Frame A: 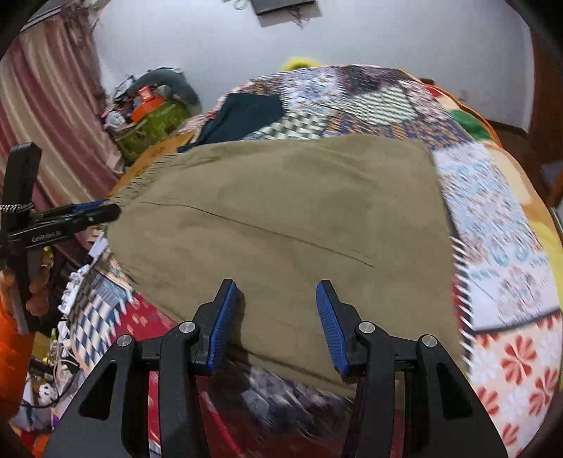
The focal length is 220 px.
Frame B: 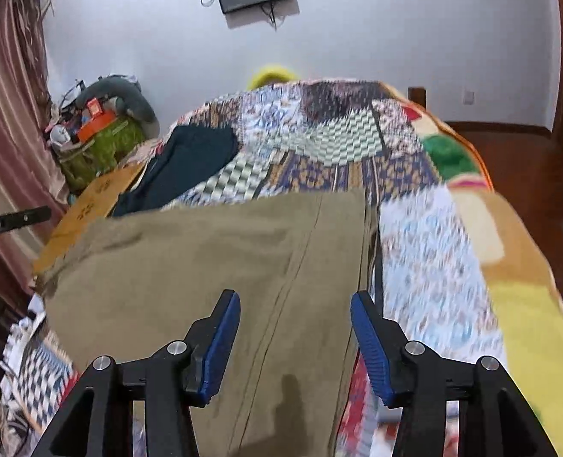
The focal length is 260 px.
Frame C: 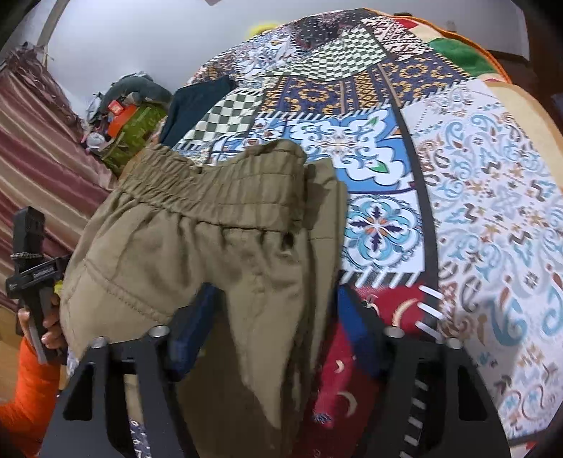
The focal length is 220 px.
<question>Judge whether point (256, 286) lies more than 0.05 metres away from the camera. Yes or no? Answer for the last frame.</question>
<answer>yes</answer>
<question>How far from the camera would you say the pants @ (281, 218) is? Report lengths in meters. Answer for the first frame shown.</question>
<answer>Roughly 0.156 metres from the viewpoint.</answer>
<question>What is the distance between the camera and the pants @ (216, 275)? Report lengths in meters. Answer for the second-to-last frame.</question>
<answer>About 0.232 metres.</answer>
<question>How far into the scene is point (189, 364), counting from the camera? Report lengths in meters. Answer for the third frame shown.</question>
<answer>That's 0.064 metres.</answer>
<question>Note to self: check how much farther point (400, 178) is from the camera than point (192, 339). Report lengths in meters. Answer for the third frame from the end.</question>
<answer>That's about 0.130 metres.</answer>
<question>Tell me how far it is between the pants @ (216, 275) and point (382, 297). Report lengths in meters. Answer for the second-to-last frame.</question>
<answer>Around 0.157 metres.</answer>
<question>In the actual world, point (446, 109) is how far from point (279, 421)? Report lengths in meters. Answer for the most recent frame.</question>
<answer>Straight line: 0.250 metres.</answer>
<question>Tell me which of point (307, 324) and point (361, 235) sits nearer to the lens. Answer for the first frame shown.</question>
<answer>Point (307, 324) is nearer the lens.</answer>
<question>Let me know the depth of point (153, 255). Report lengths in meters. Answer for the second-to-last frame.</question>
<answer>Point (153, 255) sits about 0.255 metres away.</answer>
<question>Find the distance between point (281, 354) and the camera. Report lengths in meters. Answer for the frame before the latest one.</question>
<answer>The camera is 0.191 metres from point (281, 354).</answer>
